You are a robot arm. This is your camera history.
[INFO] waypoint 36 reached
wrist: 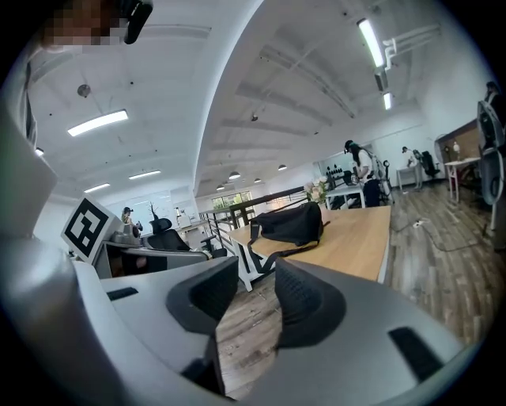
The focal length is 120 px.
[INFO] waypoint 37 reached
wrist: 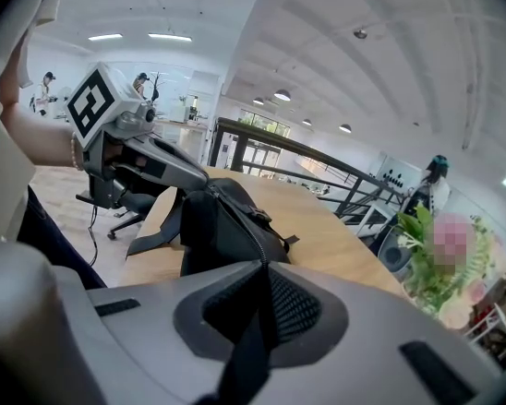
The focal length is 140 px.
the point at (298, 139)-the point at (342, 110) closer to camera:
point at (342, 110)
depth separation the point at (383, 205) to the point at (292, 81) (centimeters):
223
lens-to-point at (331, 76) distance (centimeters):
291
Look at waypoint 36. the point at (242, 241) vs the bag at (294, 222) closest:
bag at (294, 222)
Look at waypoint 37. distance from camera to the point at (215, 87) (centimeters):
387
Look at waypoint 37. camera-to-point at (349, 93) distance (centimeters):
327
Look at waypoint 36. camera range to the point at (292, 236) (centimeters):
57
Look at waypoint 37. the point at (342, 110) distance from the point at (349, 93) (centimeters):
123
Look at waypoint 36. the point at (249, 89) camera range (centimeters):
233
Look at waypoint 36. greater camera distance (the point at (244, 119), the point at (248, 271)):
point at (244, 119)
